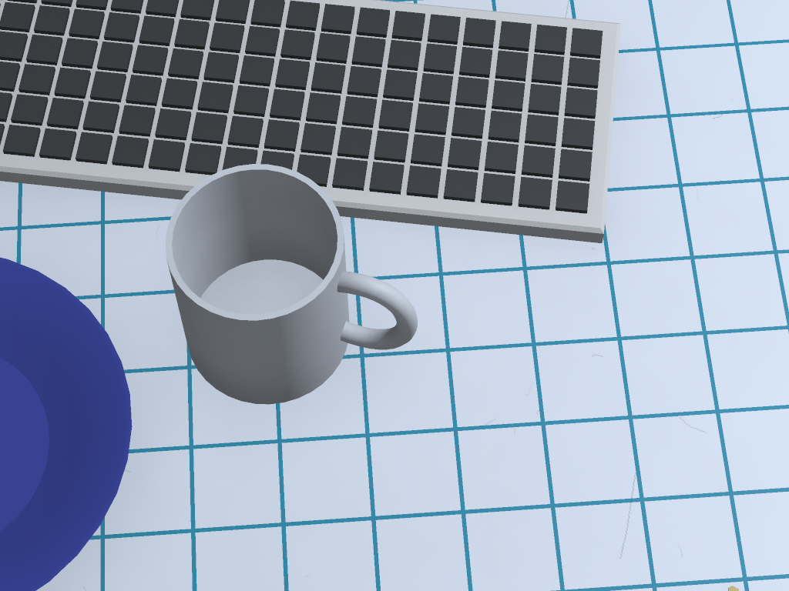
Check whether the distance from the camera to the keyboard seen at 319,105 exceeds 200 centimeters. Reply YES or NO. NO
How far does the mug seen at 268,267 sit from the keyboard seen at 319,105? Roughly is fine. About 9 centimeters
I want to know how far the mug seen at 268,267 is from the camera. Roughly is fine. About 94 centimeters
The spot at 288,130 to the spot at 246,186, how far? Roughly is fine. About 9 centimeters
